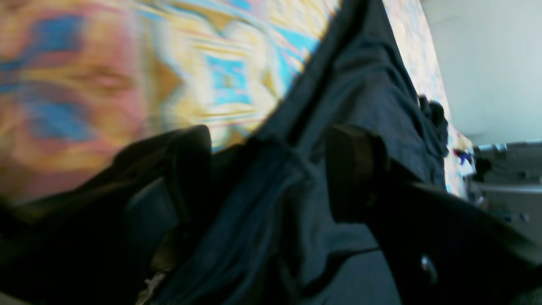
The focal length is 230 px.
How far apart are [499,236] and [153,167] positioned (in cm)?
9.4

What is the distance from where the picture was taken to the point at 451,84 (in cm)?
79.1

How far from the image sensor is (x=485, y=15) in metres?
0.605

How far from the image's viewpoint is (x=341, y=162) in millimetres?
91

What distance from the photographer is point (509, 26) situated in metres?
0.602

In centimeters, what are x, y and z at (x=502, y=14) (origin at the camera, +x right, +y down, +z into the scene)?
(59.9, -37.0, 58.8)

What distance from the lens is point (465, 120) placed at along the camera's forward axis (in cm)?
89.0

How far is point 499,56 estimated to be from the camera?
669 millimetres

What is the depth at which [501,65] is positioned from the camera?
686mm

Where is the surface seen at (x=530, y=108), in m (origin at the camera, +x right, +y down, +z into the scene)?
(0.859, -0.157, 0.755)

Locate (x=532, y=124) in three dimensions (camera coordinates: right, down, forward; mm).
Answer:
(912, -109, 796)

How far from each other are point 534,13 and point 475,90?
0.845ft

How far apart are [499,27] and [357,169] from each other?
867 millimetres

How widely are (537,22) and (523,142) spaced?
0.507 meters

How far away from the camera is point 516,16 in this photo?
579 millimetres

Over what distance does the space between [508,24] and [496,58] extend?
105mm

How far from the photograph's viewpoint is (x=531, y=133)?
2.705 ft

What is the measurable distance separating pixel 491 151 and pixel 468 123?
0.226 meters
